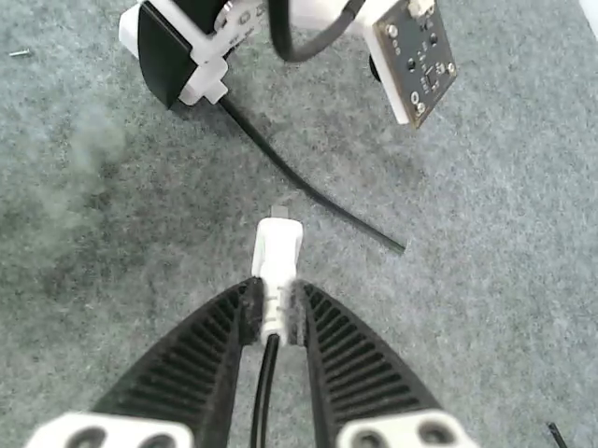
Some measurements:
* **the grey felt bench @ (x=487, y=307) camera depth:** 27.0 centimeters
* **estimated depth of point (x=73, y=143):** 20.5 centimeters
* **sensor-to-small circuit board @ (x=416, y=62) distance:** 14.1 centimeters
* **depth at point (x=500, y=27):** 31.4 centimeters
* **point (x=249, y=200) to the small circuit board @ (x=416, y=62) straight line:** 11.9 centimeters
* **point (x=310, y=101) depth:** 25.1 centimeters
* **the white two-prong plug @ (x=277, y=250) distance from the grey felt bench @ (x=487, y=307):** 18.3 centimeters
